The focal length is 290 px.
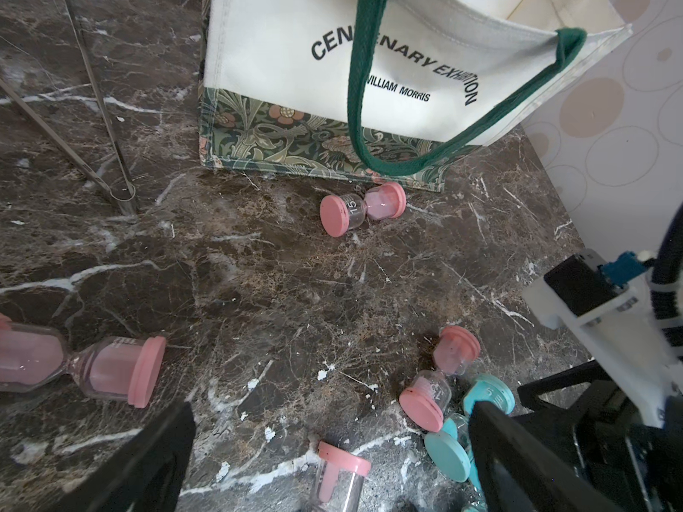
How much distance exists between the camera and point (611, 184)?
1.960ft

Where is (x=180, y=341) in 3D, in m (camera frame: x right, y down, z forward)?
(-0.131, 0.065, 0.229)

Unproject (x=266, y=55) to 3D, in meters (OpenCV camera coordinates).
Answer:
(-0.057, -0.140, 0.211)

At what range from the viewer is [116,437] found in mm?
193

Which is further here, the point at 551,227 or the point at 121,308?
the point at 551,227

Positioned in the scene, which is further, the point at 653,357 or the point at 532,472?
the point at 653,357

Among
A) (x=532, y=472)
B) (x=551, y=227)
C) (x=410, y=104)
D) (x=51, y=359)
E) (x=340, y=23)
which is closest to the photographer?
(x=532, y=472)

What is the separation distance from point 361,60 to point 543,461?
202 mm

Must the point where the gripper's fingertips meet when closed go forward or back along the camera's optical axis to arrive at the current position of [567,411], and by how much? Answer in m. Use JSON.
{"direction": "forward", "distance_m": 0.083}

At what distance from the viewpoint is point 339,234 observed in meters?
0.31

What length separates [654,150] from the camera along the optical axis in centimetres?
54.2

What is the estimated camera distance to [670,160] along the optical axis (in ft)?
1.73

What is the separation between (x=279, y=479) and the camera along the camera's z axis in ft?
0.75

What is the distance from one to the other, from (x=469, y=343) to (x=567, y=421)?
140mm

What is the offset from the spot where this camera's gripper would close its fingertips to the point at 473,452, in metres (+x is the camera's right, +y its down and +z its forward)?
(0.047, 0.010, 0.001)

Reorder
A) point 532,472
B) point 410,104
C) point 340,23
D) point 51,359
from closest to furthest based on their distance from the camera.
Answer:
1. point 532,472
2. point 51,359
3. point 340,23
4. point 410,104

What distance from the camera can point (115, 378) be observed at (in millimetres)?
176

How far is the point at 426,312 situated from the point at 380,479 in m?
0.17

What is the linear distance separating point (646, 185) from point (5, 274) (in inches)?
35.19

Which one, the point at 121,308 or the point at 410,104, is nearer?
the point at 121,308

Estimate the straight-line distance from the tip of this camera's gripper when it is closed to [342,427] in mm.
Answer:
193

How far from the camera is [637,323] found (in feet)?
0.58

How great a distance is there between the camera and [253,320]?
0.850 ft

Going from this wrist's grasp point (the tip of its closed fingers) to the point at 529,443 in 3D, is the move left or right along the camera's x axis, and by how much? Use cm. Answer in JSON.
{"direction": "right", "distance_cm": 5.1}

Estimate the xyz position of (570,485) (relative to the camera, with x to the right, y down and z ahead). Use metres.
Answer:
(0.049, 0.046, 0.064)

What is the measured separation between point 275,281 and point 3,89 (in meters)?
0.26

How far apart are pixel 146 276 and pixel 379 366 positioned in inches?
9.10
